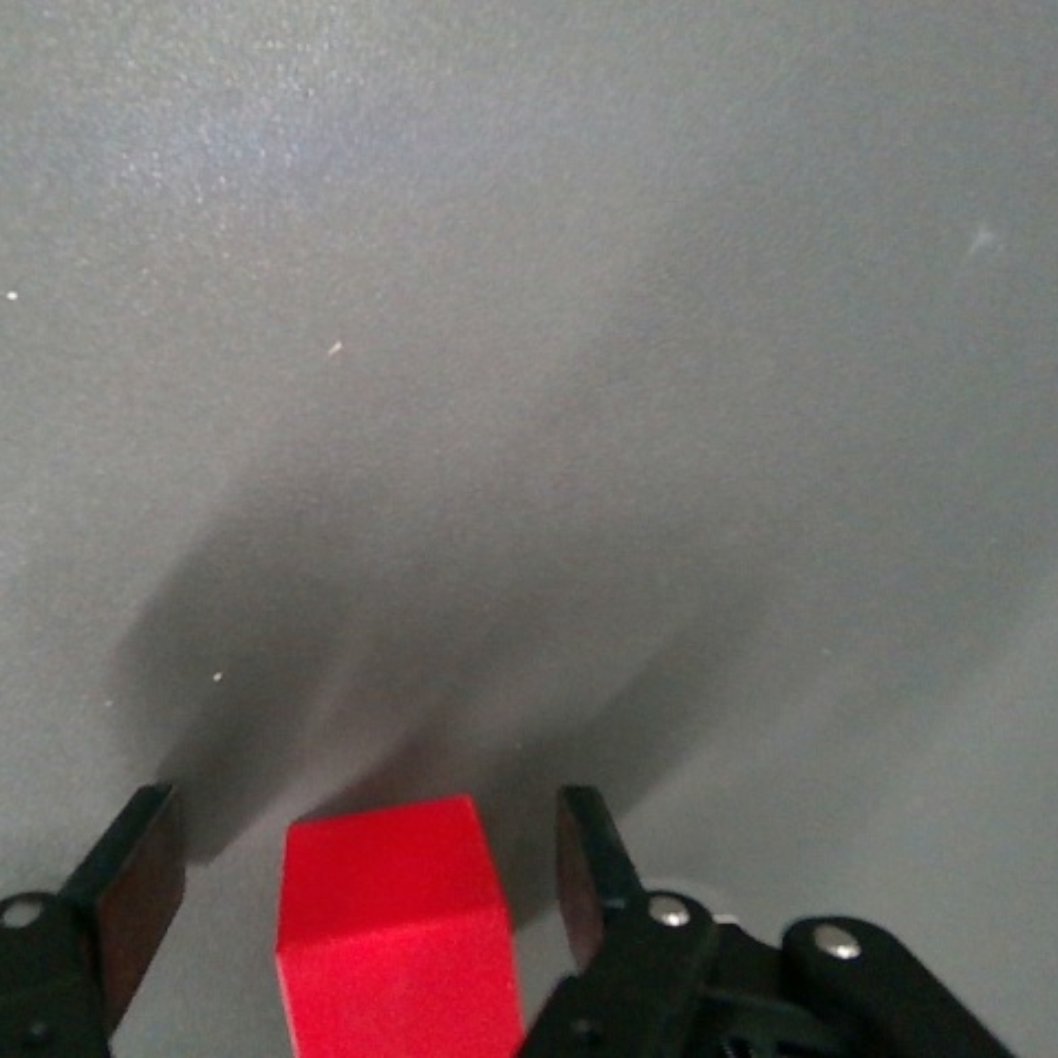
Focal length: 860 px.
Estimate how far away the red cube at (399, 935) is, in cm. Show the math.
True size: about 3.3 cm
Edges: (277, 949), (509, 923)
Size in the image = sqrt((509 - 277)^2 + (949 - 923)^2) = 233 px
Depth = focal length * true size / size in the image = 860 * 3.3 / 233 = 12.2 cm
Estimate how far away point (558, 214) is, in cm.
13.5
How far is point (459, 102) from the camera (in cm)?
13.0
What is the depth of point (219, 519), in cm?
13.9
